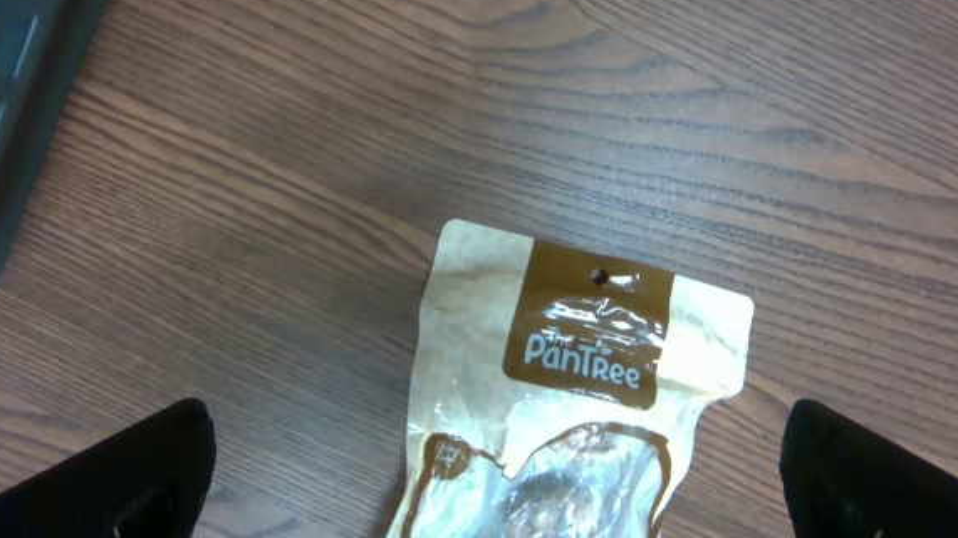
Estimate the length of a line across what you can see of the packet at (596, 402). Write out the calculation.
True span ≈ 13.6 cm
Opposite edges: (414, 377), (696, 417)
Apparent span = sqrt((696 - 414)^2 + (417 - 377)^2) = 285 px
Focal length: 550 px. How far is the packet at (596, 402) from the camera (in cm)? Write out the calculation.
Depth = focal length * true span / apparent span = 550 * 13.6 / 285 = 26.2 cm
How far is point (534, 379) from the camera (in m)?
0.243
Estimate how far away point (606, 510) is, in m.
0.253
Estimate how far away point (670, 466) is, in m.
0.259
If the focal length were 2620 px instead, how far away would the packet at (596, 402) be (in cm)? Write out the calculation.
Depth = focal length * true span / apparent span = 2620 * 13.6 / 285 = 125.0 cm
